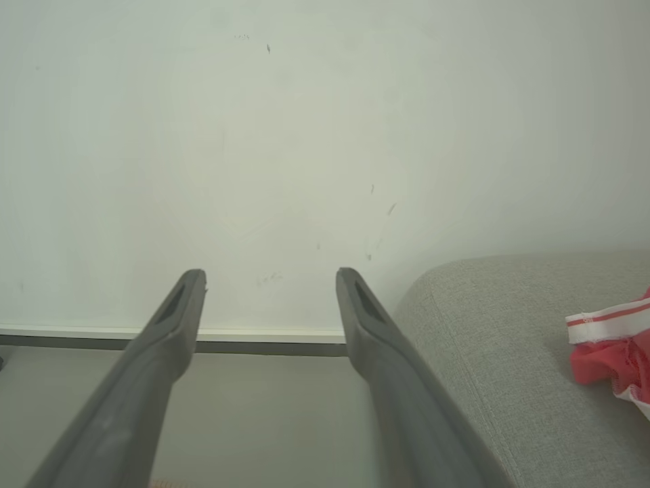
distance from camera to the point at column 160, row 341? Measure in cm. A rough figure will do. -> From the lens, the point at column 160, row 341 is about 8 cm away.
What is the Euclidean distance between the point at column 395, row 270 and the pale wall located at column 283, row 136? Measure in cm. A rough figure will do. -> The distance separating the point at column 395, row 270 and the pale wall located at column 283, row 136 is roughly 30 cm.
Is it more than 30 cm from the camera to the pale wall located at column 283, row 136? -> yes
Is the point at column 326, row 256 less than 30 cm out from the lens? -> no
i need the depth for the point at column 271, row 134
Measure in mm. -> Looking through the camera, the point at column 271, row 134 is about 510 mm away.
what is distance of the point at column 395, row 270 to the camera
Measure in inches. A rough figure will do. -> The camera sees the point at column 395, row 270 at a depth of 24 in.
